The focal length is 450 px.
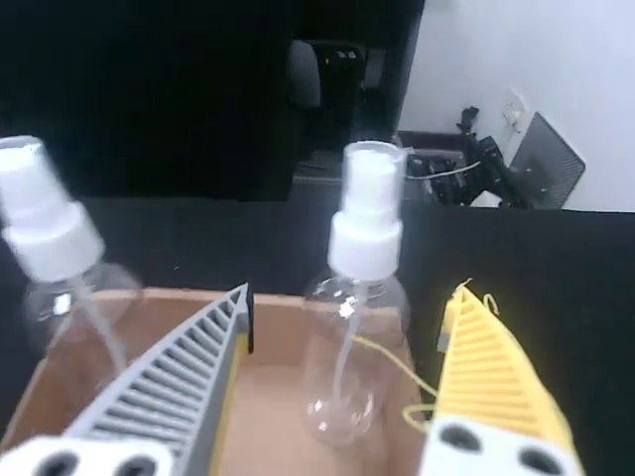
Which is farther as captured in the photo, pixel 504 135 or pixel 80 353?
pixel 504 135

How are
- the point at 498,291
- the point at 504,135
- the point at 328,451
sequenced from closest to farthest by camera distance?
the point at 328,451
the point at 498,291
the point at 504,135

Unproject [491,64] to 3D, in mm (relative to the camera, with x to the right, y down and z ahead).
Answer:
(611, -544, 1492)

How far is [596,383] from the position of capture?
0.869 ft

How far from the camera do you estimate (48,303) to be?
162 mm

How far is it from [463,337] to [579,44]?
1244mm

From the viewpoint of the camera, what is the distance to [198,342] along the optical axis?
106 millimetres

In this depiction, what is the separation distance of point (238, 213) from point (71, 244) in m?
0.227

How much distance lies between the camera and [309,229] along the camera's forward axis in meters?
0.359

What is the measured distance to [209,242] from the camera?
1.127 feet

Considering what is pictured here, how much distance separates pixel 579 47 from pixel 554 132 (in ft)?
0.692

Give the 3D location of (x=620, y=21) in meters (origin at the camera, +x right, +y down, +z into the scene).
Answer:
(0.664, -0.441, 0.942)

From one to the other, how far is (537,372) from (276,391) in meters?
0.155

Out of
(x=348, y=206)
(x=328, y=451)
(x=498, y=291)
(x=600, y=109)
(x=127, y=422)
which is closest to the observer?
(x=127, y=422)

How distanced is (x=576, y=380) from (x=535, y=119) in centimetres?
118.0

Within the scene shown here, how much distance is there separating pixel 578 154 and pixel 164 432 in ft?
4.059

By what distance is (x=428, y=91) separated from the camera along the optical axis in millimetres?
1600

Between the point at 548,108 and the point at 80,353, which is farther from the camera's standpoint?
the point at 548,108

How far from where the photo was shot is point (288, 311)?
0.778 feet

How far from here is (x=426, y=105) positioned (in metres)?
1.632

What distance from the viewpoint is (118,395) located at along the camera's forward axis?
3.38 inches

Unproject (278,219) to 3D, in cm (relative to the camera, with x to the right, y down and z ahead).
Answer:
(-2.3, -0.9, 36.9)

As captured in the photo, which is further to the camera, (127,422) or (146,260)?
(146,260)
